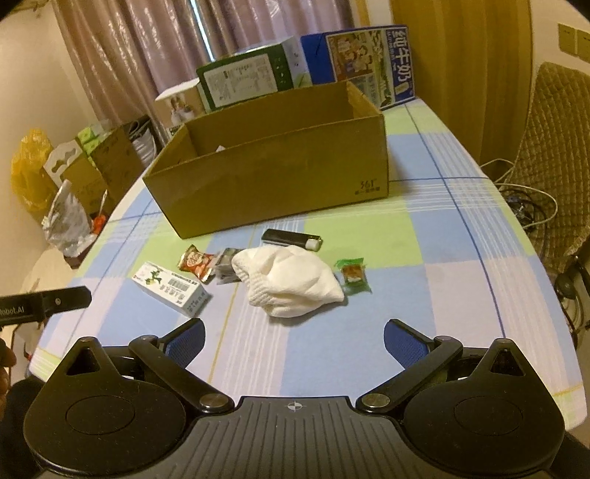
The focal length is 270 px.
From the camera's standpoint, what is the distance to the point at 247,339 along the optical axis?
0.283 m

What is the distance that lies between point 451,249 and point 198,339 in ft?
0.992

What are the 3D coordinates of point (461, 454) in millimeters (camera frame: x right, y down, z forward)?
(32, 38, 35)

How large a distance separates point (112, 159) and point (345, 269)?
139.1cm

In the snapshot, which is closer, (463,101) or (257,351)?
(257,351)

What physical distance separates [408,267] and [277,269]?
0.490ft

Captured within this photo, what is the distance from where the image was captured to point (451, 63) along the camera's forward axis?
0.570 m

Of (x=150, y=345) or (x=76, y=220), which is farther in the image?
(x=76, y=220)

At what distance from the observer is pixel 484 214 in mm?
321

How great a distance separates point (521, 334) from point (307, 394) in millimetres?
227

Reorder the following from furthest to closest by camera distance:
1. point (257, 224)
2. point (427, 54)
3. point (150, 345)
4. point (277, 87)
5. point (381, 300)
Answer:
1. point (427, 54)
2. point (277, 87)
3. point (257, 224)
4. point (381, 300)
5. point (150, 345)

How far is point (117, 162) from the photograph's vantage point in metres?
1.181

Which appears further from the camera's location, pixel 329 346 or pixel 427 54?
pixel 427 54

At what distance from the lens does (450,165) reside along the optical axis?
1.341 feet

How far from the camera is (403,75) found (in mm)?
573

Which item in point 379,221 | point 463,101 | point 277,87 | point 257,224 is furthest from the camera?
point 463,101

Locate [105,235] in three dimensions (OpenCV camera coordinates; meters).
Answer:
(-0.433, -0.043, 0.522)

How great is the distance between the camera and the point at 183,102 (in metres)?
0.572

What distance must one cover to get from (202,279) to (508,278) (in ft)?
1.253

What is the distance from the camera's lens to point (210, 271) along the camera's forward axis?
34.9 cm

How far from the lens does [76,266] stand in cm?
96.9

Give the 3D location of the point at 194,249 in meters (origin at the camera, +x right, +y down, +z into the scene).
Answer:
(-0.148, -0.008, 0.388)

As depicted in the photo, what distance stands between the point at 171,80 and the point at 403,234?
1.726 metres
